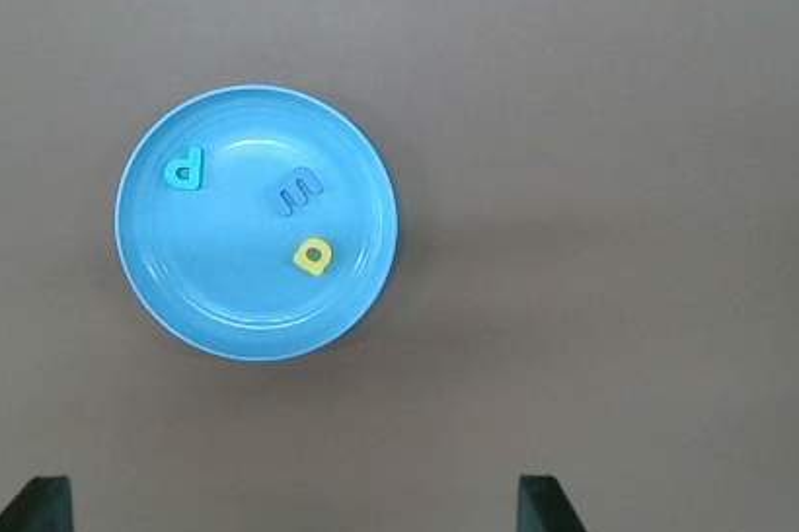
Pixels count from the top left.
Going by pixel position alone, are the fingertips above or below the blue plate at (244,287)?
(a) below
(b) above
a
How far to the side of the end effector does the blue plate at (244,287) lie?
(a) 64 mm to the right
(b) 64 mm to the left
b
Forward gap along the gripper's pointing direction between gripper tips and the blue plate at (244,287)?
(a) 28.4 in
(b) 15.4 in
b
